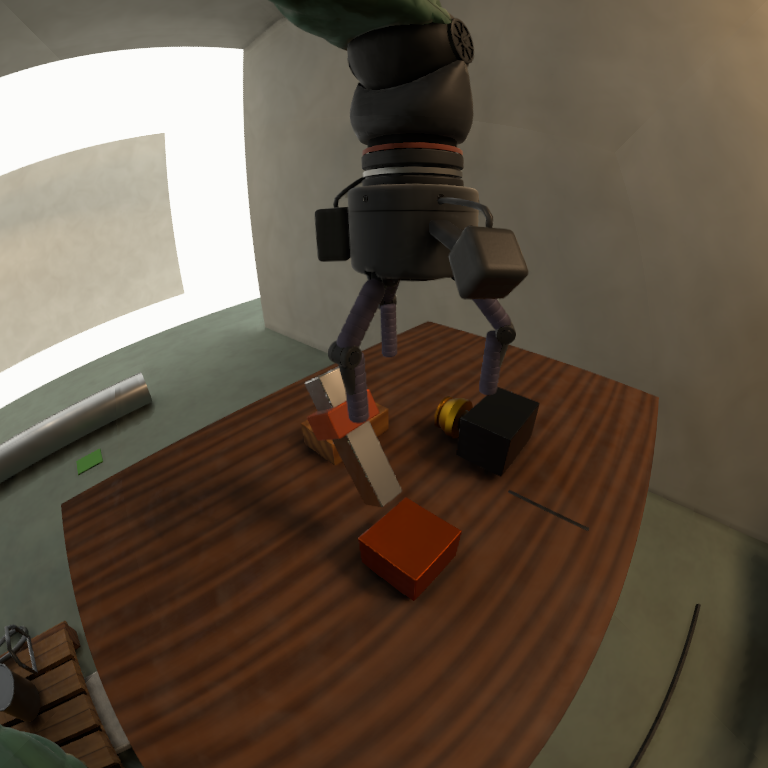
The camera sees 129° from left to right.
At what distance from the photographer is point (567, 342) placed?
1514 millimetres

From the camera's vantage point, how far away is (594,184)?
110.4 centimetres

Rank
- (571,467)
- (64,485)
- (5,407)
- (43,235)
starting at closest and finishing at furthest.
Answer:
(571,467) < (64,485) < (5,407) < (43,235)

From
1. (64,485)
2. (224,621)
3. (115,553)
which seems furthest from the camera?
(64,485)

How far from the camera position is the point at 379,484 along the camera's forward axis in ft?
1.197

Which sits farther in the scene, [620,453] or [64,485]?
[64,485]

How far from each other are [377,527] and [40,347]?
682.0 centimetres

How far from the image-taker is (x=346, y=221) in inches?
7.83

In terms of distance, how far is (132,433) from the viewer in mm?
1985

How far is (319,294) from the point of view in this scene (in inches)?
107.53

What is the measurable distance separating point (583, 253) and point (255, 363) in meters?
2.605

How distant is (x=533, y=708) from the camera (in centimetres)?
22.1

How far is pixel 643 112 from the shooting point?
0.785 m

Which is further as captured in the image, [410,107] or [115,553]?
[115,553]

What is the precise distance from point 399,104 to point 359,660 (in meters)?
0.484

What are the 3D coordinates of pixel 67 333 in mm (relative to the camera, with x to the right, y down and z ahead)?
(-5499, -877, 4093)

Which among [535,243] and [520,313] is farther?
[520,313]

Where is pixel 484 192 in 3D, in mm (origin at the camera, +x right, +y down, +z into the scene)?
(503, -959, 1479)

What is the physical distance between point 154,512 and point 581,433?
825 millimetres

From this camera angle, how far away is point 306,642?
31.1cm

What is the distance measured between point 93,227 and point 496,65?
621.8cm

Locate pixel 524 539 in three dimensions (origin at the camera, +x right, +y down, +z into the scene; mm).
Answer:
(202, 223, 428)
